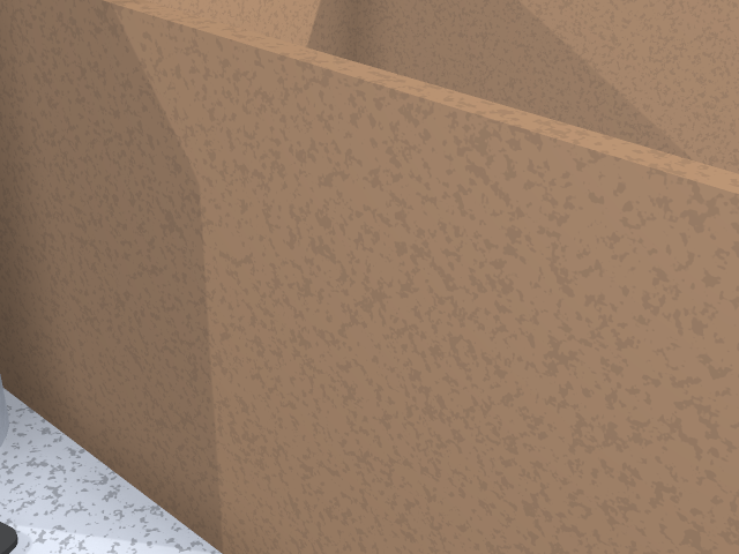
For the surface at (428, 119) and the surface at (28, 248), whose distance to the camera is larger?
surface at (28, 248)

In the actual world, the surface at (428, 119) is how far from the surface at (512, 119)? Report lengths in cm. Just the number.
2.3

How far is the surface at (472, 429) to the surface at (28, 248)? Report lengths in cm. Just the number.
23.5

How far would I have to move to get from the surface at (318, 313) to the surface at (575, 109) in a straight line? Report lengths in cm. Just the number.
41.4

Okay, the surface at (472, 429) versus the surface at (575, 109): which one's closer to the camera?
surface at (472, 429)

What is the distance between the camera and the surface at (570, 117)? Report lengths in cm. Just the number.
65.9

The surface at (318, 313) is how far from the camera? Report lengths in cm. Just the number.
29.4

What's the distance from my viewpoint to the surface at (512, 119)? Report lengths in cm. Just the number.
22.4

